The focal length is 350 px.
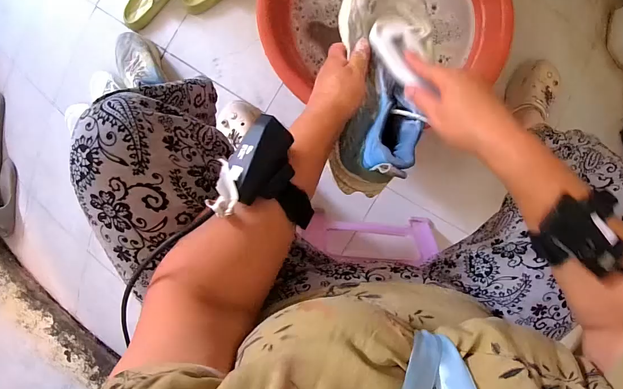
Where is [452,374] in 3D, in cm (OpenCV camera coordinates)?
(8.0, 11.4, 18.1)

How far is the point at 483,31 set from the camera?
557 mm

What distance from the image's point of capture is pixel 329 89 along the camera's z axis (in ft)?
1.119

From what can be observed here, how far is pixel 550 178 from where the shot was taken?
0.226 meters

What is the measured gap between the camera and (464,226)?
0.740 meters

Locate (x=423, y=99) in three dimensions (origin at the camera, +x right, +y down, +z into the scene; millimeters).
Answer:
(106, -90, 311)

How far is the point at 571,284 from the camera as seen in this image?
22.8 cm

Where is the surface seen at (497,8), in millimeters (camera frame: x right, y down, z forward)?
(337, -344, 509)

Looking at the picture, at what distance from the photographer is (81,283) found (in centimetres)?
80.3

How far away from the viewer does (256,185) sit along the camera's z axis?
0.269m

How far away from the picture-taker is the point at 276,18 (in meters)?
0.573

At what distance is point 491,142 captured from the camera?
257 millimetres

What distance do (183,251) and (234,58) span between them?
57.3 cm

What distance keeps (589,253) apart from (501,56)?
0.466 metres
